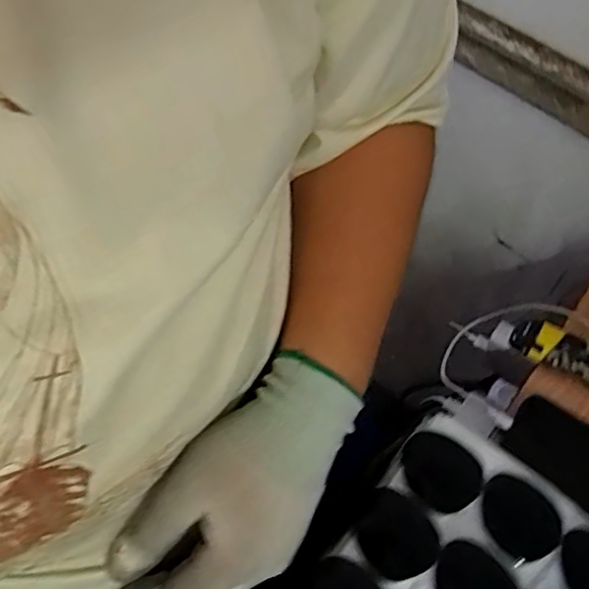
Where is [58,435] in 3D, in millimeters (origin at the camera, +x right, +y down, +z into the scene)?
(-93, 56, 244)

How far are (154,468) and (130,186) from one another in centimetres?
13.7

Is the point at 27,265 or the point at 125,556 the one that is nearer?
the point at 27,265

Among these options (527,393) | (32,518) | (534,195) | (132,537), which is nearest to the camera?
(32,518)

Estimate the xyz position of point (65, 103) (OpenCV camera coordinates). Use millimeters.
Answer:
(-74, -62, 205)

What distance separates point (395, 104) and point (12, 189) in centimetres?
20.9

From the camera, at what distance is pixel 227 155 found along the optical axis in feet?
0.768

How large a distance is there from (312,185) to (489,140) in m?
0.388

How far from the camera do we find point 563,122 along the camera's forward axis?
55.5 centimetres

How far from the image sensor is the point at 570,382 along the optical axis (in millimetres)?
509

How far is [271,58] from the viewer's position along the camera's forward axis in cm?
21.5

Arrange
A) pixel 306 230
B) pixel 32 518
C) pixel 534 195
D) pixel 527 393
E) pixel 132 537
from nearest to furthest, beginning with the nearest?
1. pixel 32 518
2. pixel 132 537
3. pixel 306 230
4. pixel 527 393
5. pixel 534 195

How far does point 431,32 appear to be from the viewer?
1.052 ft

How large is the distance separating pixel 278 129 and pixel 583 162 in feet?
1.511

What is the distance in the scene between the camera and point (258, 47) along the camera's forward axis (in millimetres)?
210

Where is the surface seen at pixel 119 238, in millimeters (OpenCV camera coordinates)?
(-66, -21, 236)

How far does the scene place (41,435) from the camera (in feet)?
0.794

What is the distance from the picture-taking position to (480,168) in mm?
697

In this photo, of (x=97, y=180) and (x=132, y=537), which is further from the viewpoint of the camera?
(x=132, y=537)

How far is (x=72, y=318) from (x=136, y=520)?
0.395 feet

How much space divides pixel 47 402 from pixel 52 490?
4.1 cm

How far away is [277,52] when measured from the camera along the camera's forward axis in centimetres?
21.4

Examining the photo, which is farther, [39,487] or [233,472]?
[233,472]
